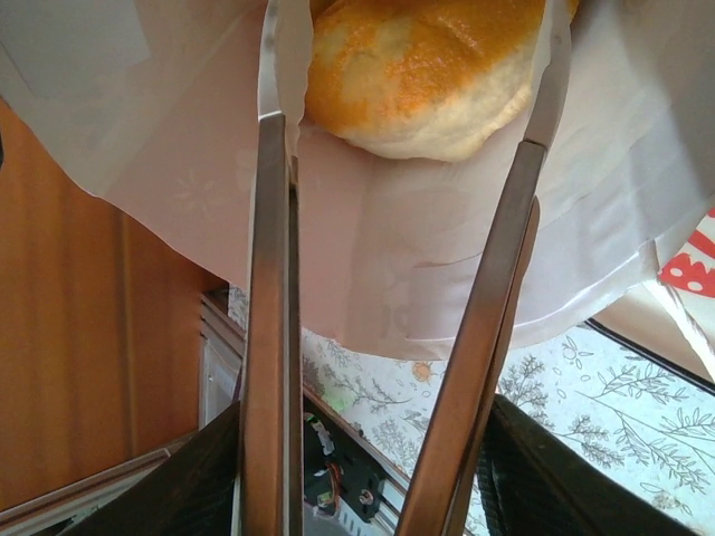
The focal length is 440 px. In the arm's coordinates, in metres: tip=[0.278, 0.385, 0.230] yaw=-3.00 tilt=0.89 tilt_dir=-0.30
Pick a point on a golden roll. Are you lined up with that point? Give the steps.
Golden roll: at (419, 89)
Where the gripper would land, going straight down: (534, 345)
Error right in the image ≈ -0.054 m
Error up in the image ≈ 0.095 m
Image right, in the arm's axes = (cos(yaw), sin(yaw)) = (cos(-3.00), sin(-3.00)) = (-0.990, -0.141)
Image up, in the arm's axes = (-sin(yaw), cos(yaw)) = (0.141, -0.990)
Move = error right × image right + error up × image up = -0.054 × (-0.990, -0.141) + 0.095 × (0.141, -0.990) = (0.067, -0.086) m
New position = tip + move = (0.278, 0.385) + (0.067, -0.086) = (0.345, 0.299) m
Distance to move = √(0.067² + (-0.086)²) = 0.109 m
Lined up (within 0.02 m)? 0.109 ≥ 0.02, so no
